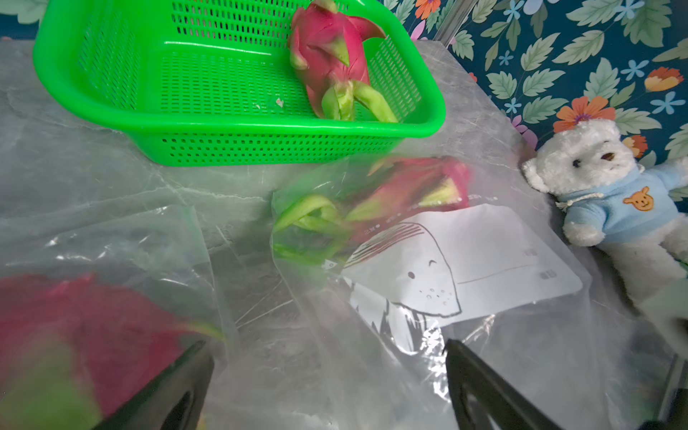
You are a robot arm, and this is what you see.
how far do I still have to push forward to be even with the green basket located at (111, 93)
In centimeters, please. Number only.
18.7
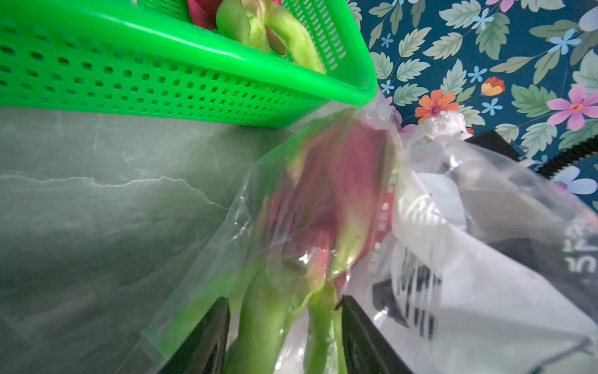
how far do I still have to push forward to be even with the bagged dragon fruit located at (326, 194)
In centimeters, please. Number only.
3.8
